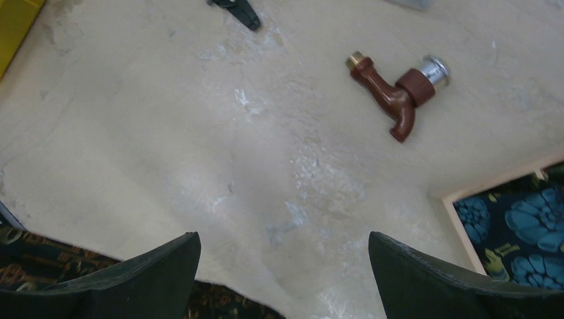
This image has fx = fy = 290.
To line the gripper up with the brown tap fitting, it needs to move 12 centimeters right.
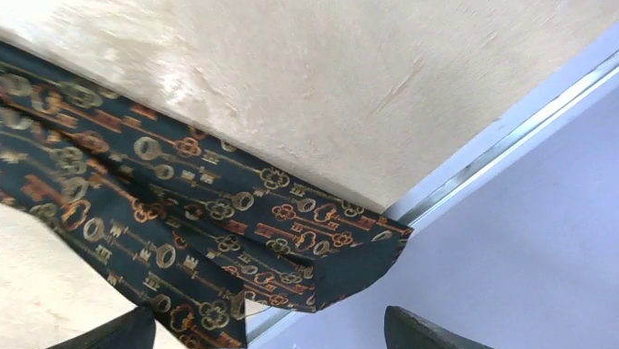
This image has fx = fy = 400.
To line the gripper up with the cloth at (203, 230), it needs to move 3 centimeters left.
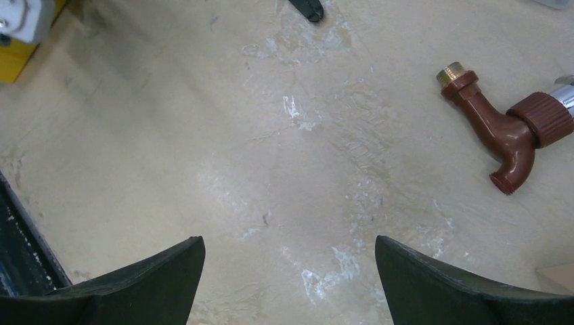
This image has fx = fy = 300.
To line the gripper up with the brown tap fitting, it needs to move 17 centimeters right.
